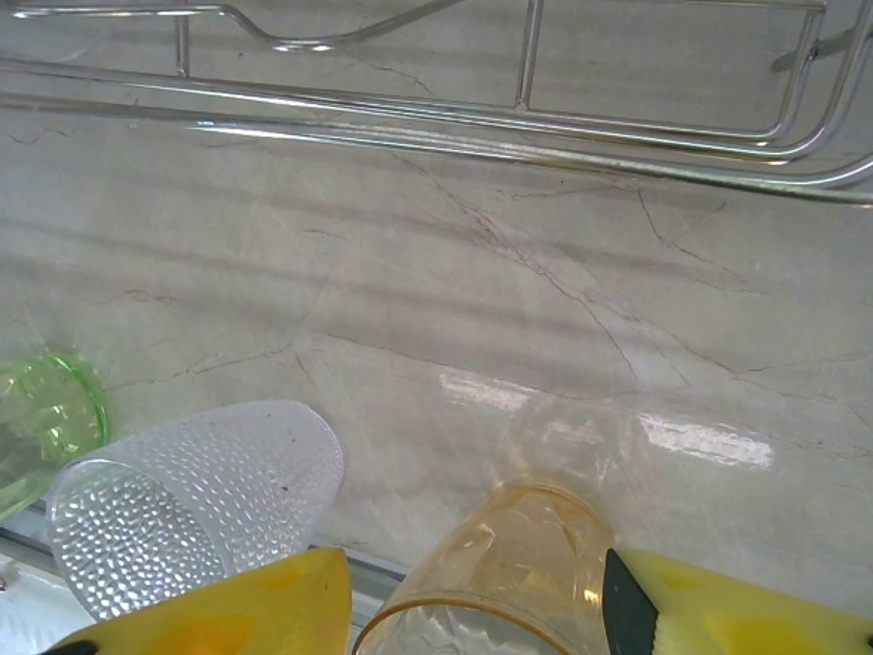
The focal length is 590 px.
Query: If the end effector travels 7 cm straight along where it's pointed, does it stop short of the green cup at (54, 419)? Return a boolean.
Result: true
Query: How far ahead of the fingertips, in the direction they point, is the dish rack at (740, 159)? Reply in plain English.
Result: The dish rack at (740, 159): 10.1 cm.
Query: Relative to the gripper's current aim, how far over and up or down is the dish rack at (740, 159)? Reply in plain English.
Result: 7.3 cm to the right and 5.1 cm up, roughly.
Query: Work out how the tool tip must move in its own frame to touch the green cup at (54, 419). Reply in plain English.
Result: The fingertips will meet the green cup at (54, 419) after a gripper-frame move of 18.2 cm to the left, 6.2 cm down and 14.5 cm forward.
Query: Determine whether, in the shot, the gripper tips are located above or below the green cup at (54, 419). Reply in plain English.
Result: The gripper tips appear below the green cup at (54, 419) in the shot.
